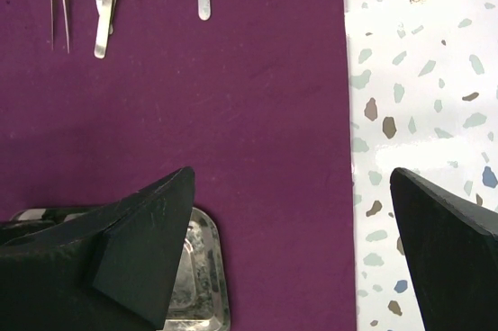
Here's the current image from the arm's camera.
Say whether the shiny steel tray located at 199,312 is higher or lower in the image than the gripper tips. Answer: lower
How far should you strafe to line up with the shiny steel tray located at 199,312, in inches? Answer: 4.1 inches to the left
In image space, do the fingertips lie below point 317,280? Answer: no
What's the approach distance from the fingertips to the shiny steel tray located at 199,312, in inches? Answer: 0.6 inches
